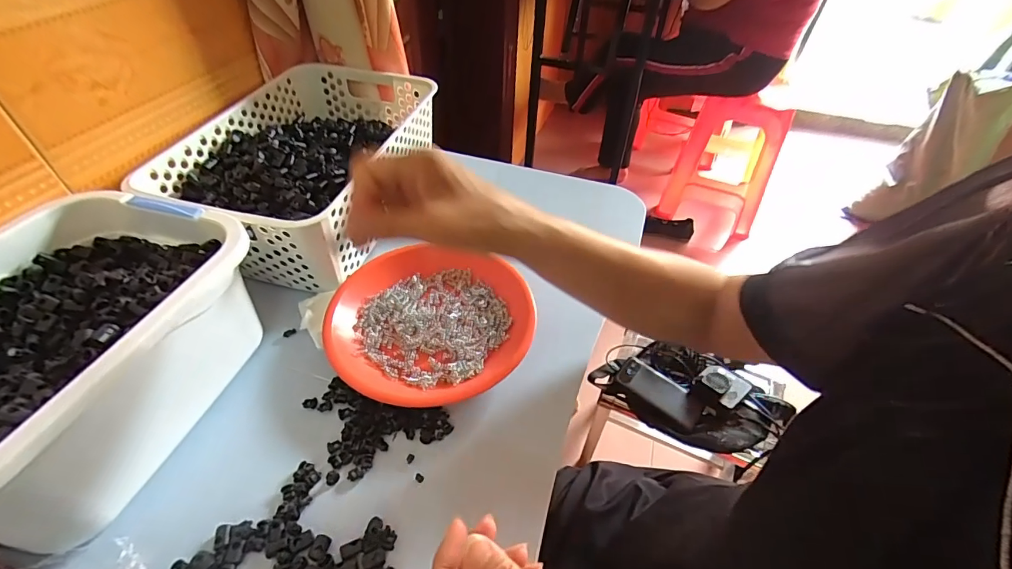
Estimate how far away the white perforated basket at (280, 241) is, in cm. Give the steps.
Endpoints: (122, 189), (437, 86)
Physical size ~ 39.4 cm
Apparent size = sqrt((437 - 122)**2 + (189 - 86)**2) = 331 px
Focal length ~ 440 px
Depth = focal length * physical size / apparent size = 440 * 39.4 / 331 = 52.4 cm
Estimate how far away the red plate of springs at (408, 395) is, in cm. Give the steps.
Endpoints: (322, 325), (536, 325)
Physical size ~ 21.5 cm
Apparent size = 536 - 322 = 214 px
Depth = focal length * physical size / apparent size = 440 * 21.5 / 214 = 44.2 cm
